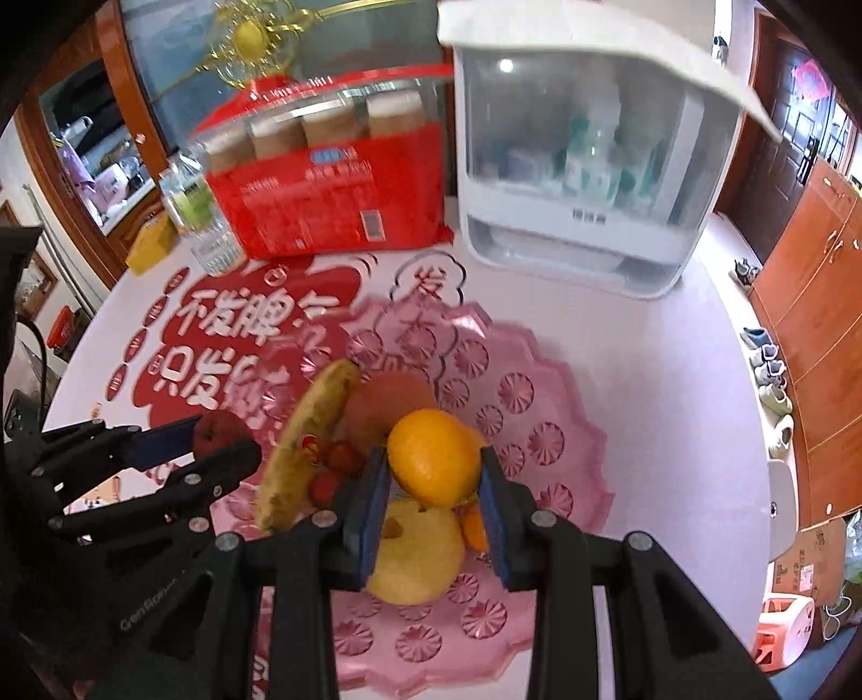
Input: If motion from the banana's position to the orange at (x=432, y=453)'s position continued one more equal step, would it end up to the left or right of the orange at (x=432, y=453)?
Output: right
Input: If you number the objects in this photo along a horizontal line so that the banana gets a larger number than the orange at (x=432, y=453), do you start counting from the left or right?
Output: right
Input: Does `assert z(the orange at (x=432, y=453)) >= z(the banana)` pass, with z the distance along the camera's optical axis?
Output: no
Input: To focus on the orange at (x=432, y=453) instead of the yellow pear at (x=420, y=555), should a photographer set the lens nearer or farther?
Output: nearer
